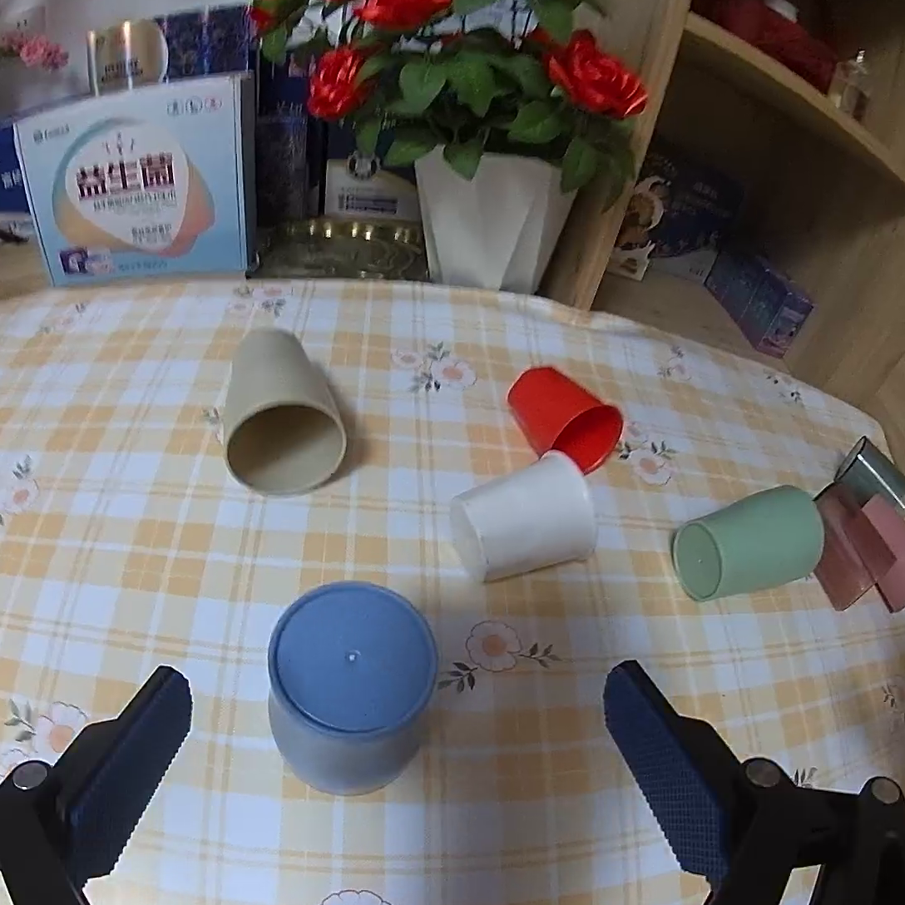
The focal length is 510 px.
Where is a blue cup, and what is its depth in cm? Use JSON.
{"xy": [353, 656], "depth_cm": 15.5}
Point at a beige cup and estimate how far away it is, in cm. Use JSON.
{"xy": [284, 434], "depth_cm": 33.6}
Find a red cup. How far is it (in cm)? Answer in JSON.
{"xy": [556, 412], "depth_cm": 31.5}
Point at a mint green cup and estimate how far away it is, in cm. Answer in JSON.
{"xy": [764, 540], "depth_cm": 26.6}
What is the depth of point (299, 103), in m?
0.472
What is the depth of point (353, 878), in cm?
19.4
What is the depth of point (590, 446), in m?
0.354
